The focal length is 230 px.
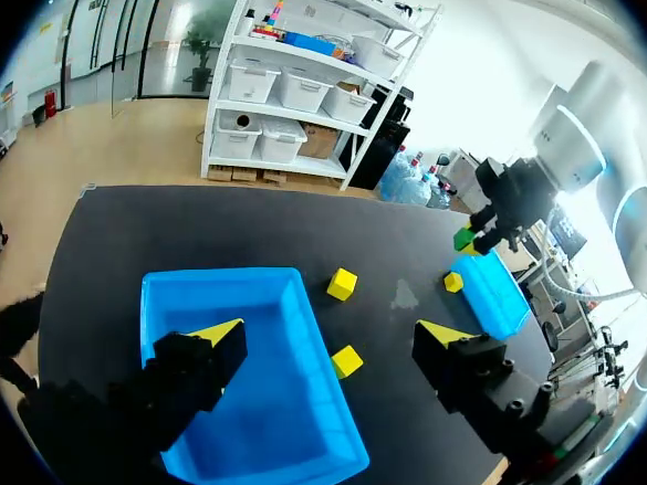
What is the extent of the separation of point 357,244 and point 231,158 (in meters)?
1.28

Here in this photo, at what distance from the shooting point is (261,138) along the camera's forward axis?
1.40 meters

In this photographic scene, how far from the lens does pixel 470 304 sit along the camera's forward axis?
0.43m

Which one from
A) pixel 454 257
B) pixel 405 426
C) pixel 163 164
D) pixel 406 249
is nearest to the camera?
pixel 405 426

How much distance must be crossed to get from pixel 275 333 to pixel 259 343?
25 millimetres

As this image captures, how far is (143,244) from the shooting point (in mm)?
261

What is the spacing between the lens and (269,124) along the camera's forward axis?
4.513 ft

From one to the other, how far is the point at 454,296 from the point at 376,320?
0.747 feet

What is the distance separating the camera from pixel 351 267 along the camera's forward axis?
385 mm

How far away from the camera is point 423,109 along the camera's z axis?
197.8 cm

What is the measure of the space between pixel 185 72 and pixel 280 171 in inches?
79.08

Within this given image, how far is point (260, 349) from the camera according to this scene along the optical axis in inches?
9.66

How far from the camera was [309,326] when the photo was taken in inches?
9.05

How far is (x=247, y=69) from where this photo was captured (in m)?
0.96

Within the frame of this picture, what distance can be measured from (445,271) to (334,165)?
4.848ft

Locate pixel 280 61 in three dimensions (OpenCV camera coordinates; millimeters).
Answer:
(-325, -1321, 1300)

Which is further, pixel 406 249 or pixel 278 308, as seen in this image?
pixel 406 249

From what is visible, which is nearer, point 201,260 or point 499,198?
point 499,198

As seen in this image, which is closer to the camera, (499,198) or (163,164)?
(499,198)

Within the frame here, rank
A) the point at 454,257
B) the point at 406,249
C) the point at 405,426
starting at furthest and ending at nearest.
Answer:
the point at 454,257 > the point at 406,249 > the point at 405,426

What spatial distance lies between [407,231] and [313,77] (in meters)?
1.26

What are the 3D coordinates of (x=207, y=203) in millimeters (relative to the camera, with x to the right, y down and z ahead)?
(-197, -65, 356)

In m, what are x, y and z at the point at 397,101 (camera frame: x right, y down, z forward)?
(0.558, -1.076, 1.470)
